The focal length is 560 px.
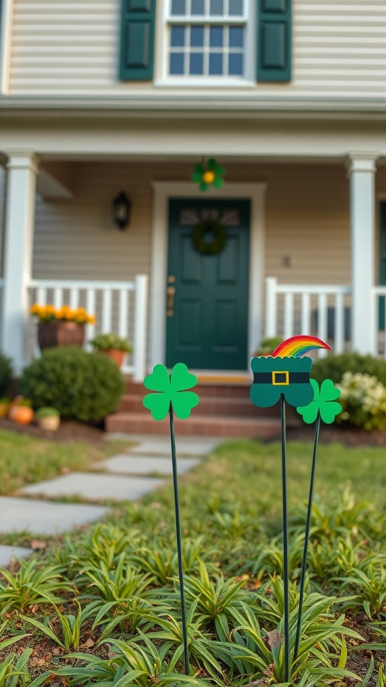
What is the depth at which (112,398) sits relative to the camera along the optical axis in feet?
18.6

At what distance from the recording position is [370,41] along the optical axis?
20.6 ft

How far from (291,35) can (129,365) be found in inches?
166

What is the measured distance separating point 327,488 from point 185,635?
6.89 ft

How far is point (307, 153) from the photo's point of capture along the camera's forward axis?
592 cm

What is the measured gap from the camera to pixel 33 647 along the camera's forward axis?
135cm

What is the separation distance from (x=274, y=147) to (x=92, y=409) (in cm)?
333

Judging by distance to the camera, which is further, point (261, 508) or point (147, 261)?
point (147, 261)

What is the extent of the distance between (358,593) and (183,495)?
137cm

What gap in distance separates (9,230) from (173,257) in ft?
7.32

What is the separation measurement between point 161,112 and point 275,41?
1.56 meters

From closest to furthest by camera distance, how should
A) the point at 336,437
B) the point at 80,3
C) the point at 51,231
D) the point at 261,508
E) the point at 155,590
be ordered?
the point at 155,590 < the point at 261,508 < the point at 336,437 < the point at 80,3 < the point at 51,231

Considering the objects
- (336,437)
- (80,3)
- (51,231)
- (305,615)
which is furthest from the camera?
(51,231)

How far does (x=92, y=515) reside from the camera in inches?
103

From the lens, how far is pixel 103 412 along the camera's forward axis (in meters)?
5.66

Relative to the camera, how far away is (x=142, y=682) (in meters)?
1.14

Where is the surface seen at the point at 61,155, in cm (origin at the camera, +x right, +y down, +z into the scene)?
(-146, -209, 627)

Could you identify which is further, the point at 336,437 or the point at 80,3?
the point at 80,3

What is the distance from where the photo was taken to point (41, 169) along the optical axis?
261 inches

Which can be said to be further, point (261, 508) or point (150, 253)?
point (150, 253)

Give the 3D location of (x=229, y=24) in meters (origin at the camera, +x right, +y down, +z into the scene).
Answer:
(0.42, -3.67, 6.47)

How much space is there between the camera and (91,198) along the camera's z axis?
302 inches

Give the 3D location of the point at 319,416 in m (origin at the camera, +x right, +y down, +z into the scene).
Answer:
(0.30, 0.18, 1.36)
